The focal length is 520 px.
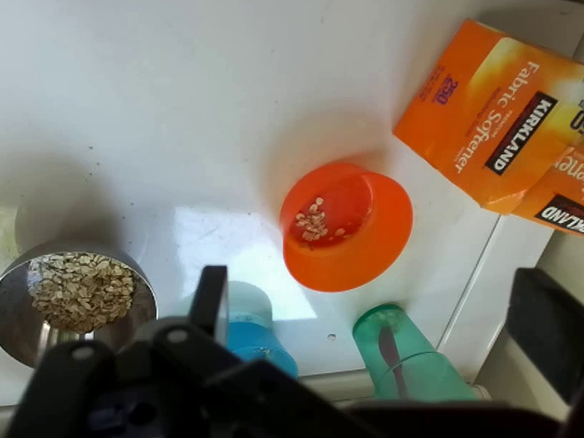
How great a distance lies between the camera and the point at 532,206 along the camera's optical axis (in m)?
0.359

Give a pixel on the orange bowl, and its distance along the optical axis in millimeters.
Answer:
[363, 263], 479 millimeters

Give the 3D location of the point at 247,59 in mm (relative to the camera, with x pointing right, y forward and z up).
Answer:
(-33, 392, 119)

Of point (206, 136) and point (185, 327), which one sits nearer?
point (185, 327)

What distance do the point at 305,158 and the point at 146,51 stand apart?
155 mm

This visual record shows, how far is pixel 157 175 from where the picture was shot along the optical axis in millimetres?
416

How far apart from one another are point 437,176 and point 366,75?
0.133m

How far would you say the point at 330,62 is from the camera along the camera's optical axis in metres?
0.413

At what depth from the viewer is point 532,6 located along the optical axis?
0.443m

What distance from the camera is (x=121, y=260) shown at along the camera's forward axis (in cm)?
38.2

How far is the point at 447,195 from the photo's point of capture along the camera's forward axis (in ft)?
1.710

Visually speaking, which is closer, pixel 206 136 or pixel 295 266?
pixel 206 136

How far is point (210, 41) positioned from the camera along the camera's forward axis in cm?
37.7

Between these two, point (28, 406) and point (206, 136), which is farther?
point (206, 136)

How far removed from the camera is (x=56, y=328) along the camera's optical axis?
1.402ft

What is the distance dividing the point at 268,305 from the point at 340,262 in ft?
0.309

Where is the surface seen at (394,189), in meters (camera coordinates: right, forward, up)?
(0.085, 0.442, 0.025)
